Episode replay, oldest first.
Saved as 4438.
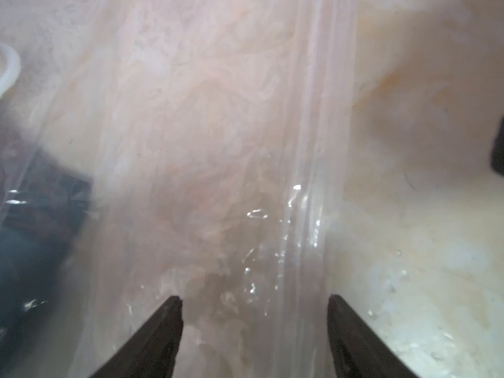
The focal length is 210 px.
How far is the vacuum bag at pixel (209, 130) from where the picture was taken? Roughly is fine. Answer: 127 millimeters
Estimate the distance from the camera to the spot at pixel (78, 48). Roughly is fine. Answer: 162 millimeters
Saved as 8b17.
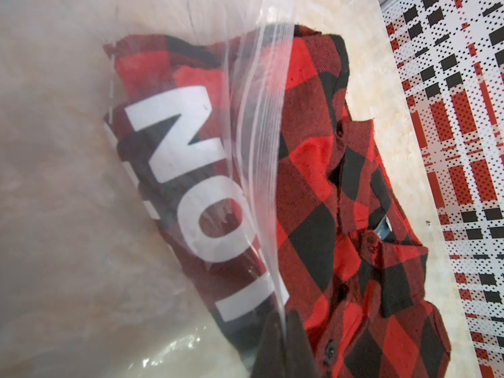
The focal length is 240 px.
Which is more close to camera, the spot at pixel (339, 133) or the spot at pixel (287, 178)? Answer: the spot at pixel (287, 178)
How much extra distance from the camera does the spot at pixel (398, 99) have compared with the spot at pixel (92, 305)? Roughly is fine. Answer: 241 millimeters
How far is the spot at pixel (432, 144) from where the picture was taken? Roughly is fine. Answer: 413 millimeters
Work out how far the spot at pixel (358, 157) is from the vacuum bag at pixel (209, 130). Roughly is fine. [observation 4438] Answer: 84 millimeters
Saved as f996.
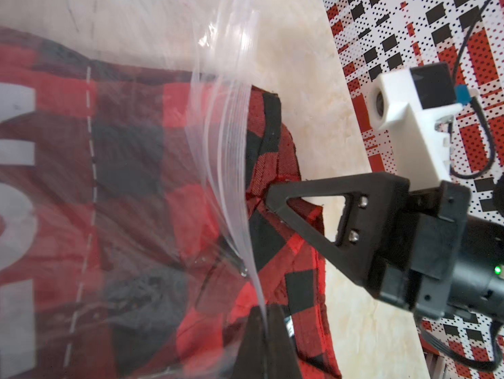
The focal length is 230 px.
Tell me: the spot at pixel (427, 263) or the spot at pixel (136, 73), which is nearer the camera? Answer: the spot at pixel (427, 263)
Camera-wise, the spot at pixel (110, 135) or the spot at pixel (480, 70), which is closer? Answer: the spot at pixel (110, 135)
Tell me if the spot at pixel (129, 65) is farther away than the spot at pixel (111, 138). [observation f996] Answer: yes
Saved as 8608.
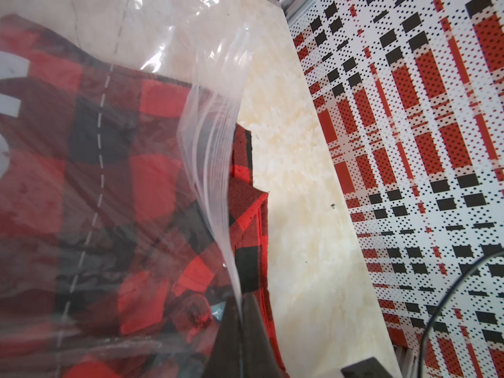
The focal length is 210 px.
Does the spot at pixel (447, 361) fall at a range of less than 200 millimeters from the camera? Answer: no
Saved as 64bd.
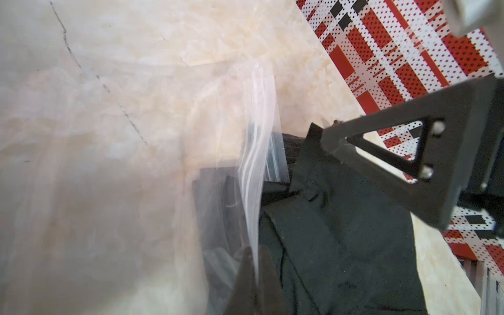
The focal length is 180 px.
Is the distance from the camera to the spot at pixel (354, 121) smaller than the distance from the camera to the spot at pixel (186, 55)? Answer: yes
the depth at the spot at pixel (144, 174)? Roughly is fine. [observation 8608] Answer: 158 millimeters
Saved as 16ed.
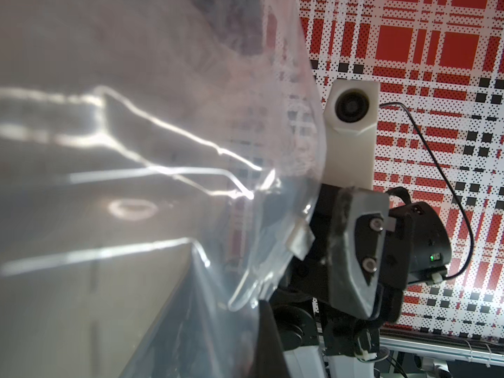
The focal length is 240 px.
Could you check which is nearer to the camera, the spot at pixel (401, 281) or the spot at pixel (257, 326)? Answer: the spot at pixel (257, 326)
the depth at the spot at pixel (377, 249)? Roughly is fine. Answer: 125 millimeters
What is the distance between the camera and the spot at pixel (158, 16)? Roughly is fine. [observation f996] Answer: 180 millimeters
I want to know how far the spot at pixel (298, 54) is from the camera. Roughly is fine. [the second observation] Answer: 151 millimeters
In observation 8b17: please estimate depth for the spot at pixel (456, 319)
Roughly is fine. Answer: 321 millimeters
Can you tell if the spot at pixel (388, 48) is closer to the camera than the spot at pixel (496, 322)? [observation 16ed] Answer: yes
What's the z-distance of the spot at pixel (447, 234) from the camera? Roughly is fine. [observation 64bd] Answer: 387 millimeters
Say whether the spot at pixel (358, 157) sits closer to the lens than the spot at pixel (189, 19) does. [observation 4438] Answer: yes
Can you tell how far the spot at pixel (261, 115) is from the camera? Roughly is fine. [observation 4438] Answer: 122 millimeters
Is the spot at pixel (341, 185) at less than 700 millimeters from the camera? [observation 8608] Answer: yes
